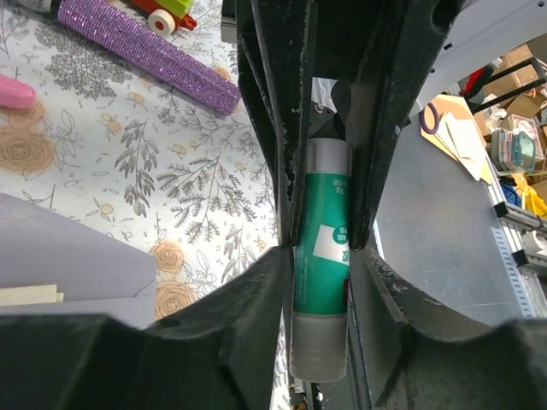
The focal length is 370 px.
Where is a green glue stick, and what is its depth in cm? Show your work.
Position in the image: (321, 256)
Opposite edges: (317, 382), (324, 139)
Size in pixels = √((324 - 317)² + (382 - 139)²) = 243 px
True size ≈ 8.1 cm
Distance from the camera = focal length × true size / size in pixels = 370 × 8.1 / 243 = 12.3 cm
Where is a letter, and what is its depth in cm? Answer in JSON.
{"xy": [8, 295], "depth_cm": 24.3}
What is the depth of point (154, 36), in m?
0.375
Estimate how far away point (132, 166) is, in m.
0.341
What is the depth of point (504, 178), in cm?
287.6
